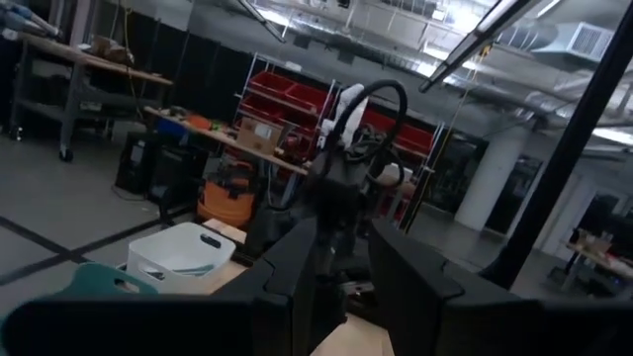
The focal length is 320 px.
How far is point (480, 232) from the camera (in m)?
5.270
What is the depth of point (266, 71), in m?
4.423
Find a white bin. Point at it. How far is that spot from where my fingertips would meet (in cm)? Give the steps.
Where the fingertips would meet: at (348, 237), depth ≈ 11.0 cm
White bin: at (179, 257), depth ≈ 73.3 cm
Forward = object depth - fingertip depth = 73.3 - 11.0 = 62.3 cm
Right of the fingertips ≈ -33.0 cm
Down from the fingertips ≈ 15.7 cm
Distance = sqrt(forward^2 + right^2 + down^2) = sqrt(62.3^2 + (-33.0)^2 + 15.7^2) = 72.2 cm
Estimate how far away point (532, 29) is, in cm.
340.2
